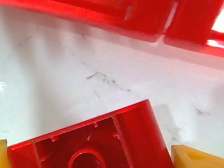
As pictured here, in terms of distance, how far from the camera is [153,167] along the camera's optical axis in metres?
0.084

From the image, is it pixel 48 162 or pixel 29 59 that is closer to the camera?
pixel 48 162

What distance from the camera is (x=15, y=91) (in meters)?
0.119

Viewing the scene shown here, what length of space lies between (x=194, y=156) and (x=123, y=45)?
0.215 feet

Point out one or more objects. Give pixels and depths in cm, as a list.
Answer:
- red lego (130,138): 8.5 cm

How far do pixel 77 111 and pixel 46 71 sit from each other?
0.028 m

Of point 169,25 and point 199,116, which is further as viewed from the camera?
point 199,116

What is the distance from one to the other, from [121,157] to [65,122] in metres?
0.041

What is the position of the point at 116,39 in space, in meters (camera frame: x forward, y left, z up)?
(0.123, -0.002, 0.025)

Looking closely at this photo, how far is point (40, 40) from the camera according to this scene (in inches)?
4.80

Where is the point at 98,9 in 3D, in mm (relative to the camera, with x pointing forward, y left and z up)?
(91, 5, 30)

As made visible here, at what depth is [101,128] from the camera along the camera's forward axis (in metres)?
0.091

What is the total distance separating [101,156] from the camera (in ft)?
0.279

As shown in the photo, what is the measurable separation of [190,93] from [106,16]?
0.062m

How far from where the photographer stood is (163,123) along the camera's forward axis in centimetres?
12.0

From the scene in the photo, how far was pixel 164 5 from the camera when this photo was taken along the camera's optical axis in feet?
0.270

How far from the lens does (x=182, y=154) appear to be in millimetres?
87
